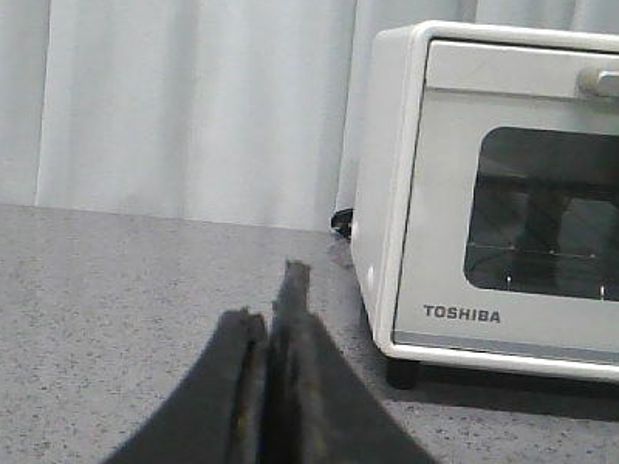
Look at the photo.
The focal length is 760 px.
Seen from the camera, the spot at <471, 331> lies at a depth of 41.8 centimeters.
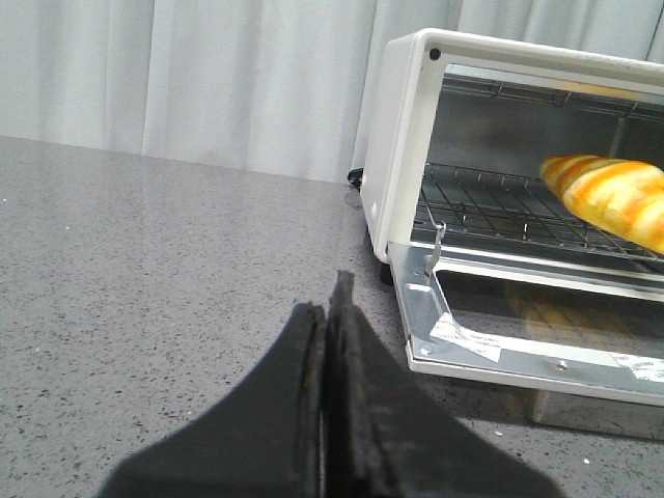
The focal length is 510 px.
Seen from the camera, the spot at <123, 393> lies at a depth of 25.7 centimeters.
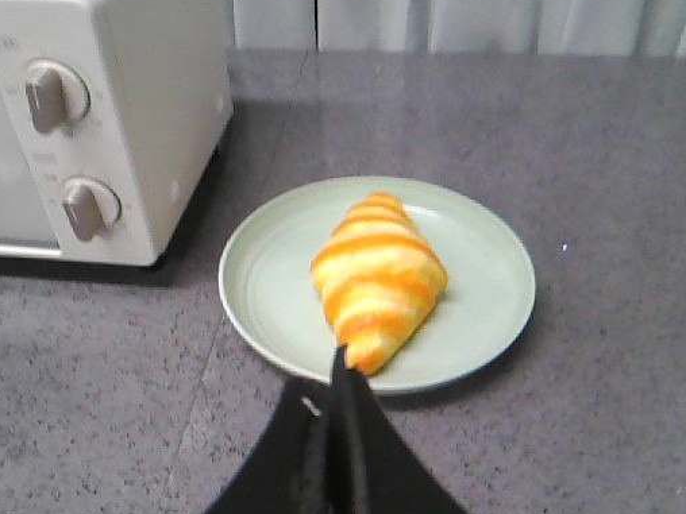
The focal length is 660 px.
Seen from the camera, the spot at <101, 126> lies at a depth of 35.4 centimeters.
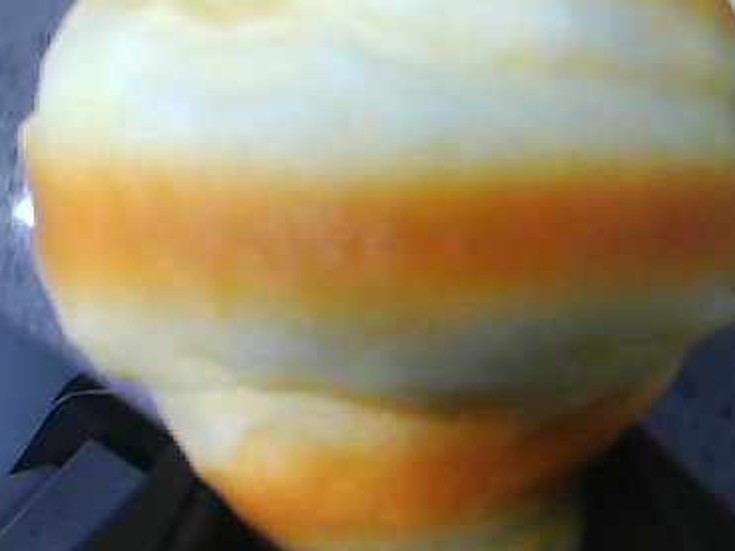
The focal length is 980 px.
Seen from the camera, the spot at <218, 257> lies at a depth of 7.5 centimeters.
